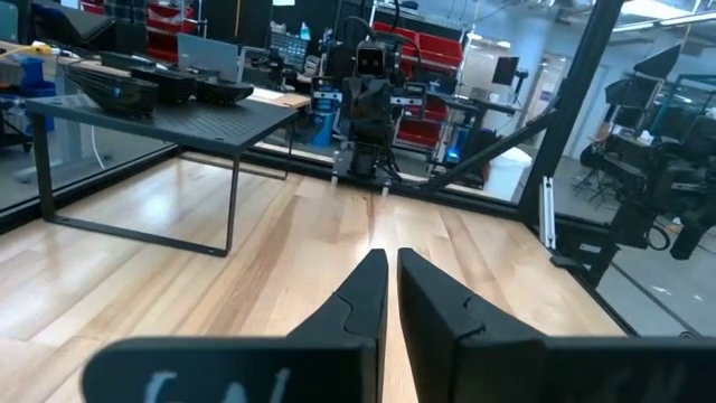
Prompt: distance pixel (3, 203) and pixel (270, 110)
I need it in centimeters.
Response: ~36.3 cm

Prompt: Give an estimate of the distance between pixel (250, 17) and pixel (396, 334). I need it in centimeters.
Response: ~302.6 cm

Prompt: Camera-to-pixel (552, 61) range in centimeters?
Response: ~340.9 cm

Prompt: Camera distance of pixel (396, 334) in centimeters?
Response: ~36.2 cm

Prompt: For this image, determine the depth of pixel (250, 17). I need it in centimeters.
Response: ~278.2 cm

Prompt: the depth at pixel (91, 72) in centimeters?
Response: ~39.0 cm

